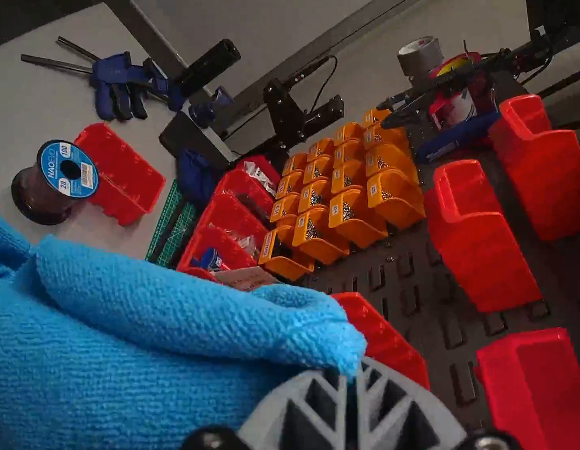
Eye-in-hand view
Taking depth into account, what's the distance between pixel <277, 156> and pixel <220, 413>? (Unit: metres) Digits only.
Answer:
0.91
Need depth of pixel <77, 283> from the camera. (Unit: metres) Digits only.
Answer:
0.13
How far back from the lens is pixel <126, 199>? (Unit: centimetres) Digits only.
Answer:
67
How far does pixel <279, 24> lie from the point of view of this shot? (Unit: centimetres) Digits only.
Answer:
234
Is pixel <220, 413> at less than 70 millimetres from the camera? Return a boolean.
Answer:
false
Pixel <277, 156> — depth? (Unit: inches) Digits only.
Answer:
39
